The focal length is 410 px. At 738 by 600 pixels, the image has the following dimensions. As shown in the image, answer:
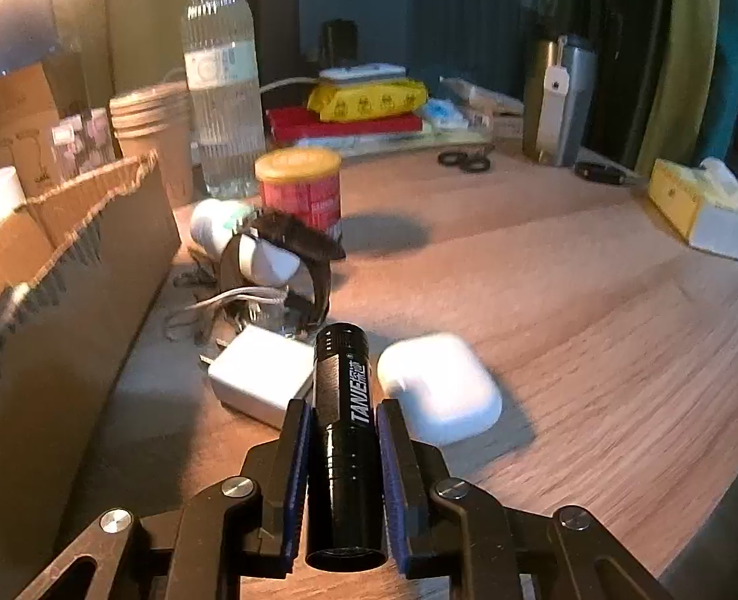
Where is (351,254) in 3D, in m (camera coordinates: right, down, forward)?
(-0.012, -0.030, 0.271)

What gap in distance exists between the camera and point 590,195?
371 mm

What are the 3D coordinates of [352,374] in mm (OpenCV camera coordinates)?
(-5, 23, 125)

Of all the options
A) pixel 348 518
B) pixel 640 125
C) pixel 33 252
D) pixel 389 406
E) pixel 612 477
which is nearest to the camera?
pixel 348 518

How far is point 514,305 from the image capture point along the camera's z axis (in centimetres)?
22.9

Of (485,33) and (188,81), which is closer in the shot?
(188,81)

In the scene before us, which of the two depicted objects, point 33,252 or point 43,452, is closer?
point 43,452

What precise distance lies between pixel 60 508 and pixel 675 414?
282 millimetres

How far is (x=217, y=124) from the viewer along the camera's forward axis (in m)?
0.306

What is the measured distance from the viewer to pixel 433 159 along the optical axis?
43.0cm

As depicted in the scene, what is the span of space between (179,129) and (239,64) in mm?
76

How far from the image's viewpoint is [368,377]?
13.0cm

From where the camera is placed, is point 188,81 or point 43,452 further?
point 188,81

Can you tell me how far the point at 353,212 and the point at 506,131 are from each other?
31.6 cm

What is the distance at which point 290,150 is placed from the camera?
0.264 m

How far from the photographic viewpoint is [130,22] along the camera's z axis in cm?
34.0

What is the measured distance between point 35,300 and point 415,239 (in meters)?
0.239

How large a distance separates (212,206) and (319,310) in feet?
0.373

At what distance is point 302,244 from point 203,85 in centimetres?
21.6

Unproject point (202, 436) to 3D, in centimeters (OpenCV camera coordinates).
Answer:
(-7.0, 5.8, 15.5)

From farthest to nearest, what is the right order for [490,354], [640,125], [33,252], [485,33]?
[640,125] → [485,33] → [33,252] → [490,354]

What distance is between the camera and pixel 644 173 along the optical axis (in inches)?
33.64

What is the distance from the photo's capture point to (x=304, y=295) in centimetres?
22.9
